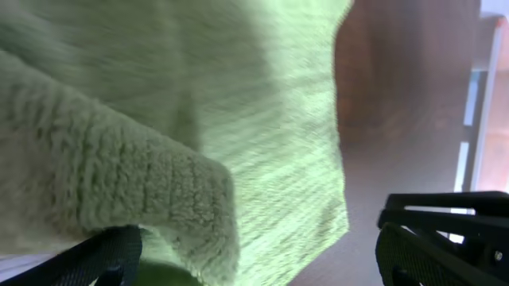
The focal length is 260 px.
Robot, how far forward along the tool axis is the cloth at (262, 103) from your fingertips? Answer in inches. About 4 in.
